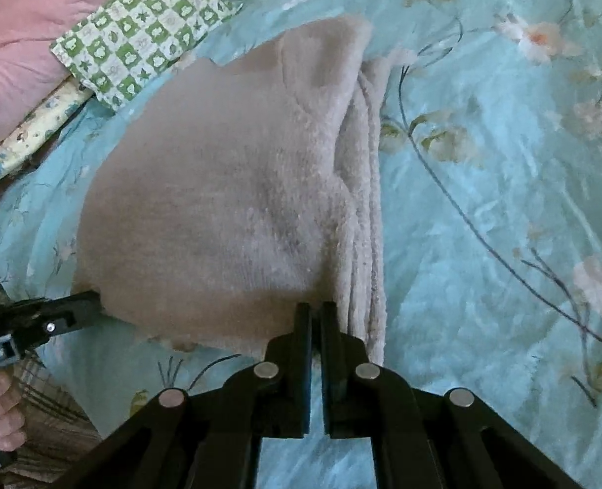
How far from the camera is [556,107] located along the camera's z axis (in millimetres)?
156

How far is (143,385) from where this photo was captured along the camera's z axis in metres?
0.160

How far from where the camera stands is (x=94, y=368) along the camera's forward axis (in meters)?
0.182

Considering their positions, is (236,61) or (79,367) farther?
(236,61)

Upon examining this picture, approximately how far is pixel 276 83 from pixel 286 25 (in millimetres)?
270

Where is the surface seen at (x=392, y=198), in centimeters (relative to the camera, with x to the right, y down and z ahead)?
(5.1, -2.6, 16.6)

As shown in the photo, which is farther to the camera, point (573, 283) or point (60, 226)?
point (60, 226)

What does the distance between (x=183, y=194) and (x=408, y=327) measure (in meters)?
0.129

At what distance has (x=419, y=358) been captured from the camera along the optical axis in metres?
0.119

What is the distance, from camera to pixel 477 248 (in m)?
0.135

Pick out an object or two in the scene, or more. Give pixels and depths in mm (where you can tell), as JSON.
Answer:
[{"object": "pink quilt", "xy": [20, 31]}, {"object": "beige fleece garment", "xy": [228, 204], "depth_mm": 140}, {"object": "green-and-white checked pillow", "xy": [144, 31], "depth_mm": 402}, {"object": "pale blue flowered bedspread", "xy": [514, 204], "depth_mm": 137}]

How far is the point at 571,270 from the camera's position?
10.5cm

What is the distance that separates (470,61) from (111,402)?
0.391m

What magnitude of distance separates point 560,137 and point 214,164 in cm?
22.2

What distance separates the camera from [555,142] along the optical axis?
14.3 centimetres

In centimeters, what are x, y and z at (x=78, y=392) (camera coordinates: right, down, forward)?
(-18.3, 12.1, 18.0)

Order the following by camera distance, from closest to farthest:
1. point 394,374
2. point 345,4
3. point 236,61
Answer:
point 394,374 → point 236,61 → point 345,4

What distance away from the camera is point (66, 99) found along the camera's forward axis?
0.426m
